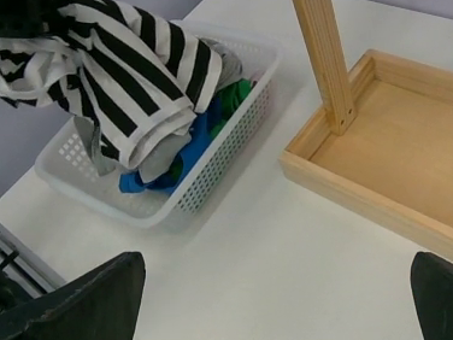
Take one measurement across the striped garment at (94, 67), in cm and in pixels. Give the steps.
True size ≈ 14.5 cm
Opposite edges: (70, 111), (129, 5)
Size in pixels = √((129 − 70)² + (111 − 5)²) = 121 px
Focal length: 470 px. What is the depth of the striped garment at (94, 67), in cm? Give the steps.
Depth = focal length × true size / size in pixels = 470 × 14.5 / 121 = 56.3 cm
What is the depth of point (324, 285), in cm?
59.1
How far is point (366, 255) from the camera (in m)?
0.599
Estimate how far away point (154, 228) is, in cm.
70.4
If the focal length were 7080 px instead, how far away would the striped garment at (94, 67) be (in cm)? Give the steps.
Depth = focal length × true size / size in pixels = 7080 × 14.5 / 121 = 848.4 cm
